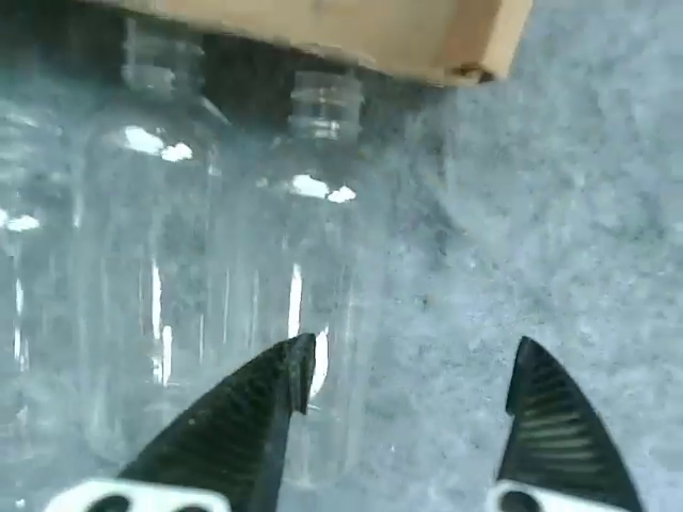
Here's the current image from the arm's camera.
- So how far is the surface at (455,58) from the surface at (57,122)?
- 112 mm.
- I'm checking: the surface at (57,122) further than 64 mm from the camera?
- Yes.
- Is the surface at (128,291) more distant from the camera than 100 mm?
- Yes.
- What's the 3D distance the surface at (128,291) to the surface at (207,294)?
- 25 mm.
- What is the depth value of the surface at (156,34)?
- 131 mm.
- Quick one: depth of the surface at (455,58)?
- 110 mm.
- Say how far the surface at (472,153) is from the surface at (156,34).
- 93 mm.
